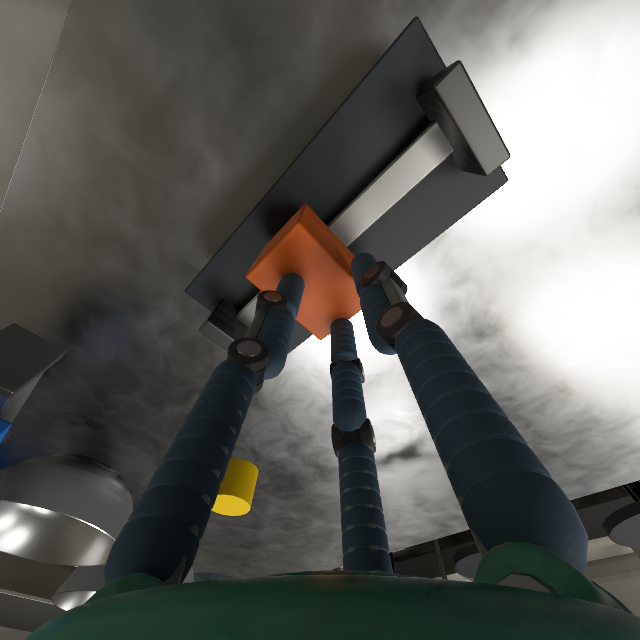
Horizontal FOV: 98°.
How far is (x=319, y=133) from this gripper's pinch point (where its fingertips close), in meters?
0.12

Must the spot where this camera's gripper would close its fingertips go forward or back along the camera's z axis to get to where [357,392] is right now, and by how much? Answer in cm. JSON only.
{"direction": "back", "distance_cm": 3.4}

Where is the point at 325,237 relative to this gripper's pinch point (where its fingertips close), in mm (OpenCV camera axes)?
(-4, -44, 15)

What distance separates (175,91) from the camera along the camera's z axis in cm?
23.2

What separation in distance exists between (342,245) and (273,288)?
6.7 centimetres

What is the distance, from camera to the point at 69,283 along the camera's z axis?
0.34 metres

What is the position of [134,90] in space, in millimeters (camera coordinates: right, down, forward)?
(-157, -194, 232)

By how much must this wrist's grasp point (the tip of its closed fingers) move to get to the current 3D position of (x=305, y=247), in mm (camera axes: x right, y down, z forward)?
(-16, -32, -4)

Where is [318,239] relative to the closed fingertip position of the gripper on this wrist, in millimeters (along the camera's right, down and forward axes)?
(-8, -38, -2)

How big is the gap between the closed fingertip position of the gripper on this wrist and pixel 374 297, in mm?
55

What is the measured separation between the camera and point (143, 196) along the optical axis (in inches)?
10.93

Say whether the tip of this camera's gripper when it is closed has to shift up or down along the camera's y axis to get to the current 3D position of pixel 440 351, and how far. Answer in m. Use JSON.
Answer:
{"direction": "down", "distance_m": 0.019}

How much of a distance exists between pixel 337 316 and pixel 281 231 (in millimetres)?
70

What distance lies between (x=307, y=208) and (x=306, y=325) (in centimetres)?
8.3

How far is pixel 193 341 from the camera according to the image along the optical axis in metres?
0.38

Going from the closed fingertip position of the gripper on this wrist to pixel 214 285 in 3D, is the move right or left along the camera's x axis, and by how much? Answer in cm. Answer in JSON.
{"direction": "left", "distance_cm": 10.6}

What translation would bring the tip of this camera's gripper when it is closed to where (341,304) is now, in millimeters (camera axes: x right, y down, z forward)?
(7, 0, 16)

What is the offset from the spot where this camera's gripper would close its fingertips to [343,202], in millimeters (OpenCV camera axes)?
(11, -81, 47)

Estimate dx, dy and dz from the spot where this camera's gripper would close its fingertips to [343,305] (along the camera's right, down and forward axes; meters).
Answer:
(0.008, 0.001, 0.016)

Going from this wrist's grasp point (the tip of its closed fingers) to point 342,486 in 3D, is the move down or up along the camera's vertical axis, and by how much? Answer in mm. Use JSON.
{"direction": "down", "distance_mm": 75}
